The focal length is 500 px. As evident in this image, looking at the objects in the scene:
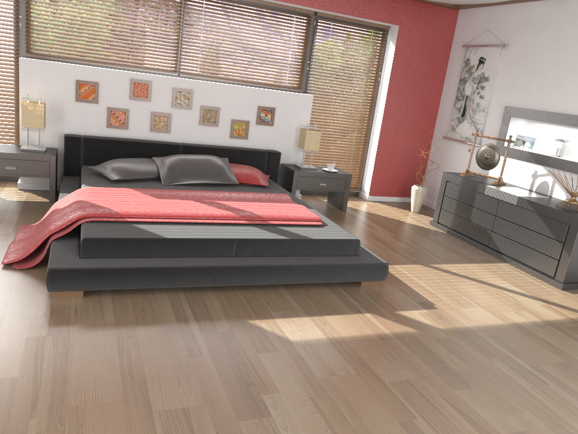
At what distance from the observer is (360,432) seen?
6.67 ft

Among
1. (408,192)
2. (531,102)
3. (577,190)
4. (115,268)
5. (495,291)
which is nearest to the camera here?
(115,268)

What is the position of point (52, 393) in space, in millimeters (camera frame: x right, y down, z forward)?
(-949, 707, 2012)

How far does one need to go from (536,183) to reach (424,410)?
3.52 meters

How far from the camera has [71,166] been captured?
15.4 ft

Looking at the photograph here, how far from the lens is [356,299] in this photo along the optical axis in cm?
331

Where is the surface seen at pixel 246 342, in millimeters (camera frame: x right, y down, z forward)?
(-221, 649, 2597)

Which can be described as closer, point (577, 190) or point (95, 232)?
point (95, 232)

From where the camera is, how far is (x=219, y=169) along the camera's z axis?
462 cm

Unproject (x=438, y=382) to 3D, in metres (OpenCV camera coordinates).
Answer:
(0.74, 0.82, 2.47)

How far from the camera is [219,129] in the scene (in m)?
5.30

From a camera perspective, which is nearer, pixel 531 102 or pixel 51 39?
pixel 51 39

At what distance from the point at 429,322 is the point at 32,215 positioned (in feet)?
10.5

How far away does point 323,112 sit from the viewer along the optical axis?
19.6ft

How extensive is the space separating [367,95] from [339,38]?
779 millimetres

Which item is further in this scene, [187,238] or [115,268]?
[187,238]

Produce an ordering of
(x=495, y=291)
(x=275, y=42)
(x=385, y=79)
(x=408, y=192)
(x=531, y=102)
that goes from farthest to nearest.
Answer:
(x=408, y=192) → (x=385, y=79) → (x=275, y=42) → (x=531, y=102) → (x=495, y=291)

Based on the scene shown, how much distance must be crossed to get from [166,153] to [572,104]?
12.7 ft

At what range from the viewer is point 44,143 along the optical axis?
4723mm

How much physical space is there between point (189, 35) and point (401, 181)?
3.12 m

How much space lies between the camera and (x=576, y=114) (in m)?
4.59

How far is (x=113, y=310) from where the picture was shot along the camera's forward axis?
8.96ft

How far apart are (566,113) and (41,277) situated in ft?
15.1
